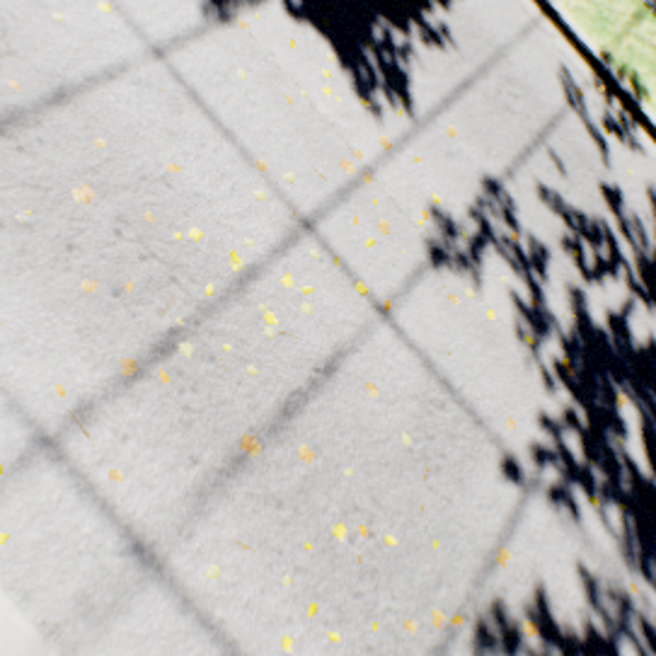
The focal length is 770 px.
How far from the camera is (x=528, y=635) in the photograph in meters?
5.86

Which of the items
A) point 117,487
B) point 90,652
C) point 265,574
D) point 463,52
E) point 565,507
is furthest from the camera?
point 463,52

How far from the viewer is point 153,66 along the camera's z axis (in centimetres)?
575

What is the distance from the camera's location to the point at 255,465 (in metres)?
5.06

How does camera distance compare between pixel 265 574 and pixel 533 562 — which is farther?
pixel 533 562

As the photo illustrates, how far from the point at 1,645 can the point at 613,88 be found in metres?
8.94

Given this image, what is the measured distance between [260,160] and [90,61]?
1486 millimetres

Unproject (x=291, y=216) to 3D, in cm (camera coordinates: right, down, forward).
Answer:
(-31, -88, 601)

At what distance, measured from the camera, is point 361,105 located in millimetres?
6981

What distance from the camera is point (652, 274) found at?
28.2 feet

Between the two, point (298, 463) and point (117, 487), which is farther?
point (298, 463)

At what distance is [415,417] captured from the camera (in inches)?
236

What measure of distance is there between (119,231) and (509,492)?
3.57m

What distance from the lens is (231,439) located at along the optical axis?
502 centimetres

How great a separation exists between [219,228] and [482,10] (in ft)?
16.3

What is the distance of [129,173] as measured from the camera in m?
5.28

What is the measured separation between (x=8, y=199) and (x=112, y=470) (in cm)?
183

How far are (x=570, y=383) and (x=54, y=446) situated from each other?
464cm

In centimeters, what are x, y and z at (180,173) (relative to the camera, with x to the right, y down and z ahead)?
(-110, -115, 554)

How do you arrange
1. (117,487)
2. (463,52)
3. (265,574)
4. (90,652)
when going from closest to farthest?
(90,652), (117,487), (265,574), (463,52)

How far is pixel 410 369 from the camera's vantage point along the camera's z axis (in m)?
6.15

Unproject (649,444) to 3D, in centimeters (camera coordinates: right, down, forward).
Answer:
(285, 102, 749)
